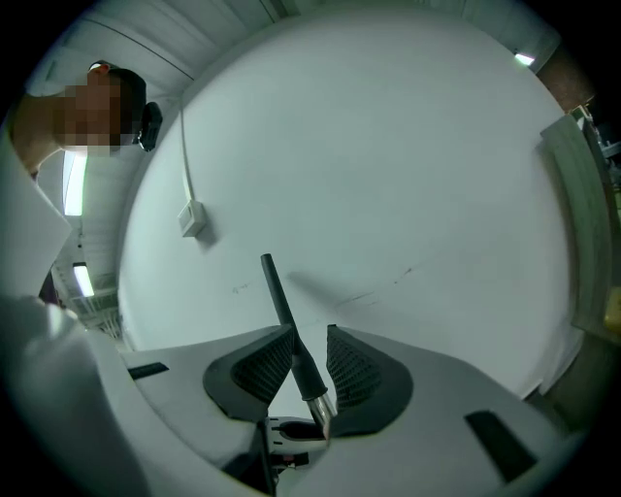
Q1. Please verify whether the lens is less than 70 cm from the spot at pixel column 221, row 205.
A1. yes

Q2. How far is the spot at pixel column 296, row 219 from where the picture was taken (centimeters)? Tell me briefly.
A2. 30.9 cm or so.

Q3. Which has the larger depth value, the spot at pixel column 232, row 267 or the spot at pixel column 392, row 157? Tell me briefly.
A3. The spot at pixel column 232, row 267, by depth.

Q4. Is the spot at pixel column 363, row 174 at less than 10 cm from the camera?
A4. no

